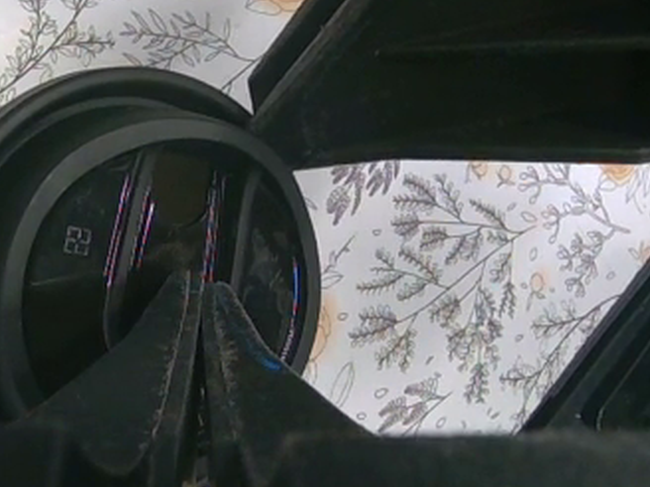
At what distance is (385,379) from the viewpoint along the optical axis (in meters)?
0.323

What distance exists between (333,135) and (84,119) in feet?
0.167

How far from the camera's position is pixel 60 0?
23.7 cm

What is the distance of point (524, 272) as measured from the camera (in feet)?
1.242

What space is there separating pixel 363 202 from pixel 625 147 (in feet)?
0.563

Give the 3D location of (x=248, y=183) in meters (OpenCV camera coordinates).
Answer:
(-0.015, -0.012, 0.154)

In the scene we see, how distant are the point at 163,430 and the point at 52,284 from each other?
62 millimetres

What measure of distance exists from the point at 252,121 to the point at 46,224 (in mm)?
52

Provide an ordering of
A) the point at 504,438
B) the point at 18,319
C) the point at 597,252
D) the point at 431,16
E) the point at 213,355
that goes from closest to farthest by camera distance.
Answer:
the point at 504,438 → the point at 213,355 → the point at 18,319 → the point at 431,16 → the point at 597,252

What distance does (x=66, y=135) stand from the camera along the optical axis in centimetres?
13.2

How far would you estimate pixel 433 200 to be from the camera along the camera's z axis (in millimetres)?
342

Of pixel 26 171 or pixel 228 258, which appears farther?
pixel 228 258

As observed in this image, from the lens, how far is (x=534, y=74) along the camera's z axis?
153mm

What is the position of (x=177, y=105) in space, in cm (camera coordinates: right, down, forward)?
(-3.1, -2.9, 15.9)

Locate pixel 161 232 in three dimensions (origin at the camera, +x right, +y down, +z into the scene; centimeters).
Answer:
(-3.1, -0.2, 14.3)

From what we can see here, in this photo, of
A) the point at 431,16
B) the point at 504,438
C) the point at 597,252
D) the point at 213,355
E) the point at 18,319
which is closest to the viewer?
the point at 504,438

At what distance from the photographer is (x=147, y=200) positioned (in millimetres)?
138

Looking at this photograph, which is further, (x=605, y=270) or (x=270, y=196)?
(x=605, y=270)

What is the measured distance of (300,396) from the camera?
8.9 centimetres

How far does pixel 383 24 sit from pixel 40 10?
0.451 feet

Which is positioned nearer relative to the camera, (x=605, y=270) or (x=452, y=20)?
(x=452, y=20)

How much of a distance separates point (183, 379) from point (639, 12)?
4.00 inches

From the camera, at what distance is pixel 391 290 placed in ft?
1.068
